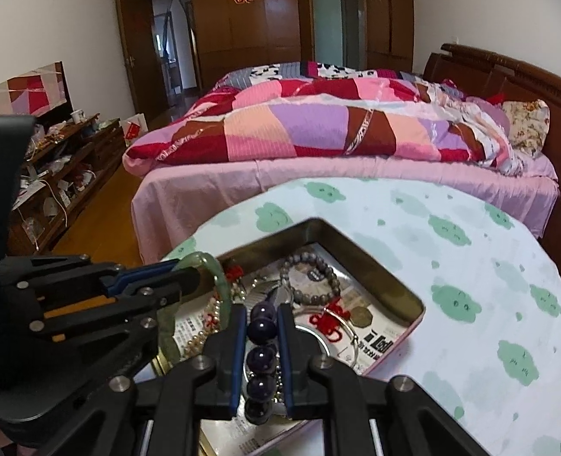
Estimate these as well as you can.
**Question:** please estimate depth for the tin seen at (406, 293)
**Answer:** I'd say 7.9 inches.

**Question:** What is the direct line distance between the tin seen at (406, 293) and the beads seen at (261, 353)?
**Answer:** They're about 5.8 inches apart.

**Question:** Distance between point (37, 183) and point (284, 40) please
**Answer:** approx 110.3 inches

**Question:** In the actual world, point (318, 243) is how far from point (151, 55)?
**Answer:** The distance is about 156.8 inches.

**Question:** I'd like to know which is nearer the camera: point (37, 183) or point (318, 243).
**Answer:** The nearer one is point (318, 243).

